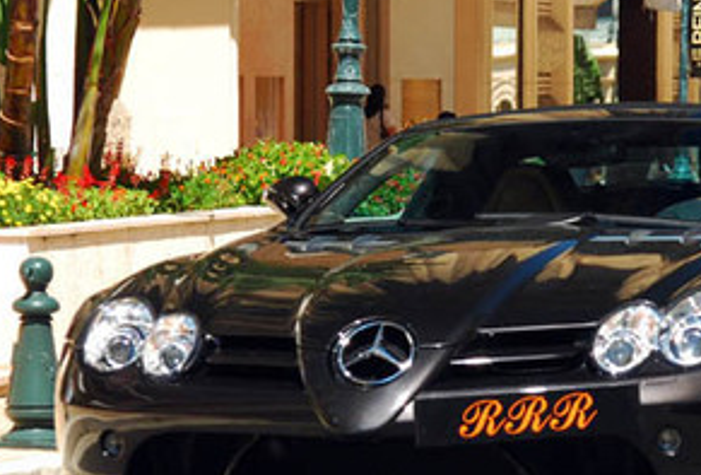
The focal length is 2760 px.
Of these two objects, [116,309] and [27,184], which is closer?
[116,309]

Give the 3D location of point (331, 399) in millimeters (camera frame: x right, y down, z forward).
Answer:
(-52, 439, 7506)

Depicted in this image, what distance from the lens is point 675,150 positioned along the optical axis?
9.28 metres

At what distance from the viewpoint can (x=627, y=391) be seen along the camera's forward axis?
24.7 feet

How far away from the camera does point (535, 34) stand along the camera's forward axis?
1404 inches

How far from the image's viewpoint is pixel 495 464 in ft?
24.8

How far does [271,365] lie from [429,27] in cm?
2452

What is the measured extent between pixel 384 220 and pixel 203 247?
8.41 metres

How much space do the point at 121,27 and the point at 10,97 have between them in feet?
4.46

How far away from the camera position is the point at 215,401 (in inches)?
302

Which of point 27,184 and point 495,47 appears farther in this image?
point 495,47

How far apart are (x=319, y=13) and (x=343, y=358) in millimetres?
22582

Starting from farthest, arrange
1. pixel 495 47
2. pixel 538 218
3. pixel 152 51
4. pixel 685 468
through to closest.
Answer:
pixel 495 47
pixel 152 51
pixel 538 218
pixel 685 468

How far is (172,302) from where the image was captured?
26.4 ft

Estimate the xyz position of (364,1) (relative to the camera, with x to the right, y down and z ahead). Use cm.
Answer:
(16, -263, 3071)

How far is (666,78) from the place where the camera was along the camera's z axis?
145ft

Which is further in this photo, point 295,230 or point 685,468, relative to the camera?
point 295,230

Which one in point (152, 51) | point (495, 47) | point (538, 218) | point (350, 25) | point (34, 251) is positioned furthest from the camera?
point (495, 47)

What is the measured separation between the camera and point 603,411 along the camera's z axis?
7.51 m

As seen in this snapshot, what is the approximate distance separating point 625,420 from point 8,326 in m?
8.08

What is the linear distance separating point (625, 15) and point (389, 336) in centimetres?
3709

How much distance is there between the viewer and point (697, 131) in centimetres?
942

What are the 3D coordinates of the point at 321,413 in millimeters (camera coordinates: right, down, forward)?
(-78, 477, 7491)
